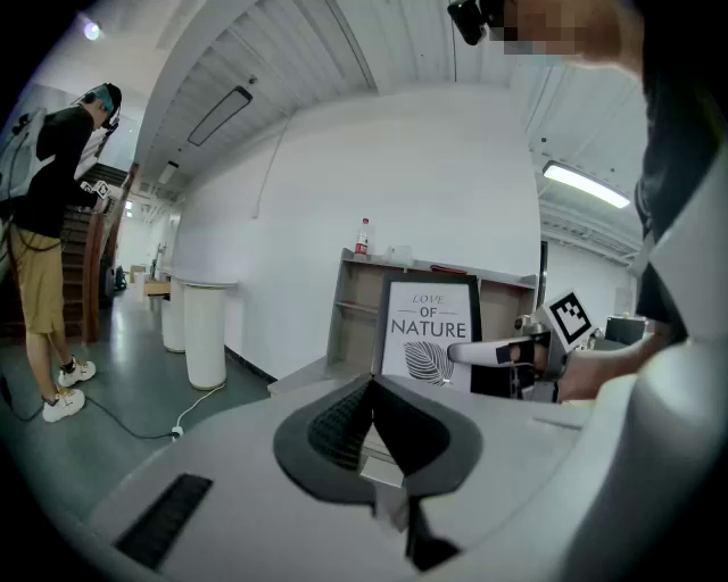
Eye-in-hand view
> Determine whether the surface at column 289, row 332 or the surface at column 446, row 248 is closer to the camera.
surface at column 446, row 248
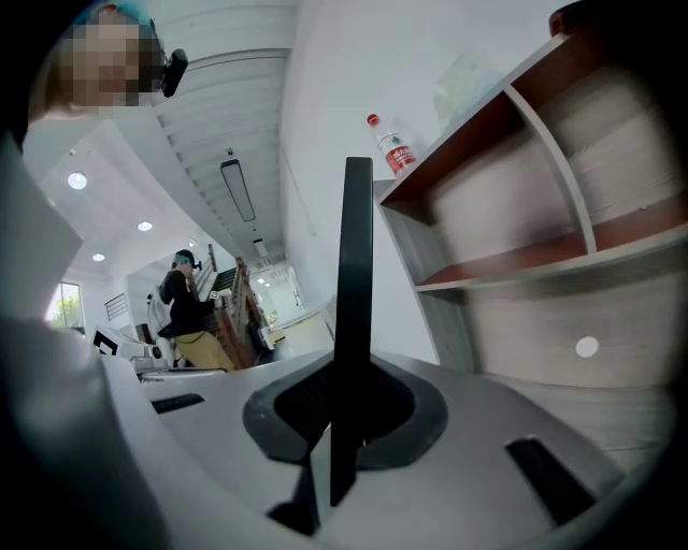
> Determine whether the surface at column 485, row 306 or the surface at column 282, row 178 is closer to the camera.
surface at column 485, row 306
